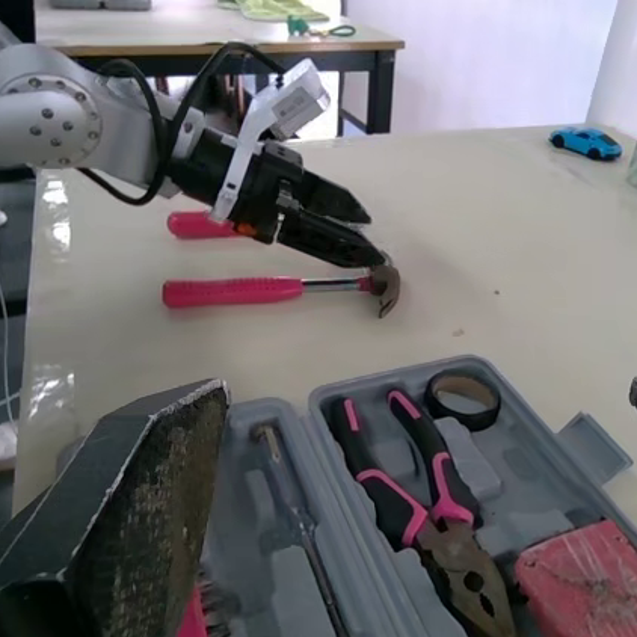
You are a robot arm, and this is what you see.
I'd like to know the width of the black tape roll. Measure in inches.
Around 1.7 inches

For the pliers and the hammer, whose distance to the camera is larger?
The hammer

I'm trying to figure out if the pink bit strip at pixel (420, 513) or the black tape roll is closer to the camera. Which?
The pink bit strip

